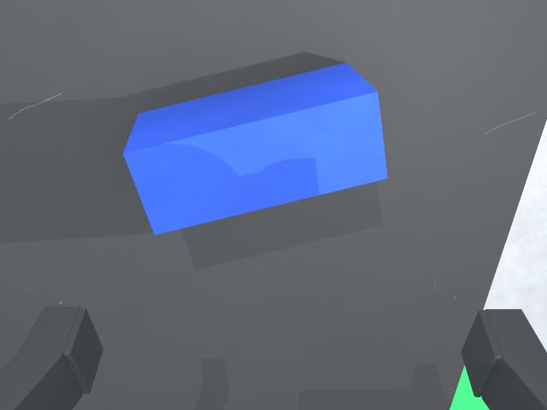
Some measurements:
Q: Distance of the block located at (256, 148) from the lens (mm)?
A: 206 millimetres.
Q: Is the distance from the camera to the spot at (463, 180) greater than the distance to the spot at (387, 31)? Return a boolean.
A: True
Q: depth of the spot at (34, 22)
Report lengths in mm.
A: 222 millimetres.
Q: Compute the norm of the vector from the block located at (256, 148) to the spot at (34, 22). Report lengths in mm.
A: 114 millimetres.
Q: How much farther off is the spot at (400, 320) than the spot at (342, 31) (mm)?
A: 90 millimetres.
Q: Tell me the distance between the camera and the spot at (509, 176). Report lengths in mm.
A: 286 millimetres.
